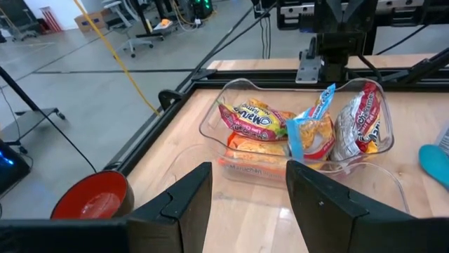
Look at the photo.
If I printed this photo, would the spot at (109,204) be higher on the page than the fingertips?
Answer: no
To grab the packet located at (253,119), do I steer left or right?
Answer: right
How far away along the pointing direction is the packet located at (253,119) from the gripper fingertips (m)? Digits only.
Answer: 0.245
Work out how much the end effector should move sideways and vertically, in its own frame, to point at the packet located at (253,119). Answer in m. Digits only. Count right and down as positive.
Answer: [0.032, 0.054]
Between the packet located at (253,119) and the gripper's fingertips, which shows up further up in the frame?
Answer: the packet located at (253,119)
